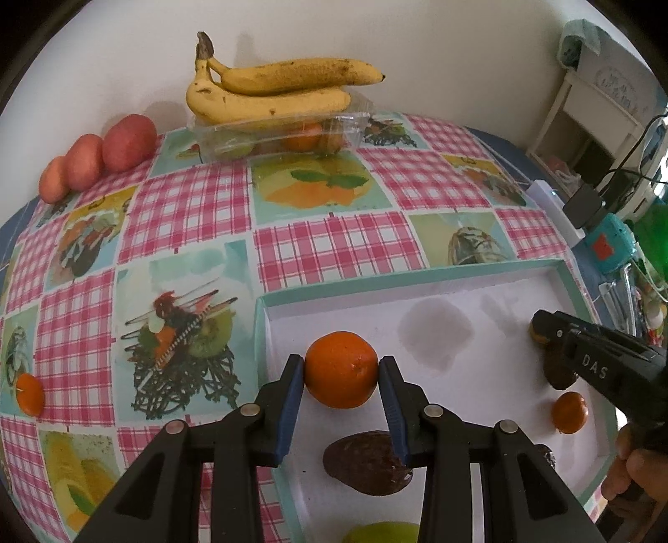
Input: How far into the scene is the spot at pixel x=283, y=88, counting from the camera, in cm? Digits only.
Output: 19.8
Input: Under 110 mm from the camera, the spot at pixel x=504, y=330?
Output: no
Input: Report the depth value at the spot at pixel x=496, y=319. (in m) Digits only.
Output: 0.175
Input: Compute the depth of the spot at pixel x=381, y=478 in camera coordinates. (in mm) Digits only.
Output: 93
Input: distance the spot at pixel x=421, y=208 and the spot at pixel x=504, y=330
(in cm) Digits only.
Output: 12.7
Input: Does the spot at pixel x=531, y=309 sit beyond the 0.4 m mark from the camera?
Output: no
